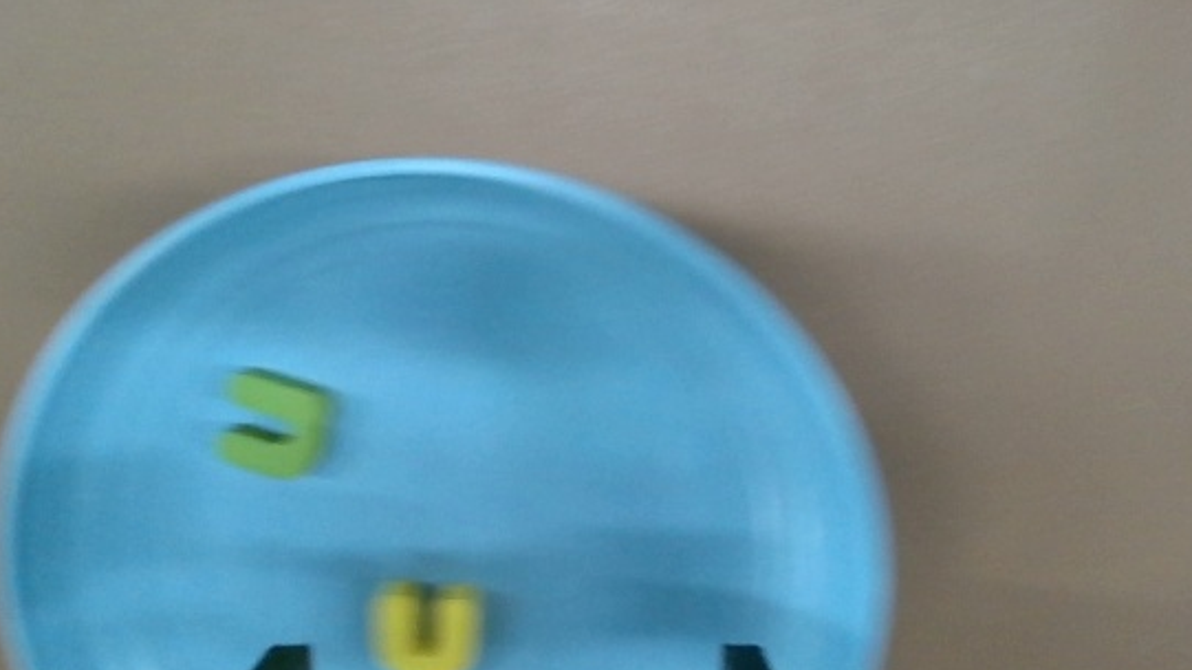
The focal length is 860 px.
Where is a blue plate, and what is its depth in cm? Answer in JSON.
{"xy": [587, 388], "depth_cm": 20.1}
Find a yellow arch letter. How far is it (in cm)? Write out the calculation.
Pixel: (430, 633)
Edge pixels: (373, 632), (483, 632)
Apparent size = 483 - 373 = 110 px
True size: about 2.7 cm
Distance from the camera = focal length * true size / apparent size = 860 * 2.7 / 110 = 21.1 cm
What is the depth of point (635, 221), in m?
0.174
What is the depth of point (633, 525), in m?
0.209
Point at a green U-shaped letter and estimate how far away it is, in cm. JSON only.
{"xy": [313, 426], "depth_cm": 20.1}
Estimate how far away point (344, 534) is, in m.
0.211
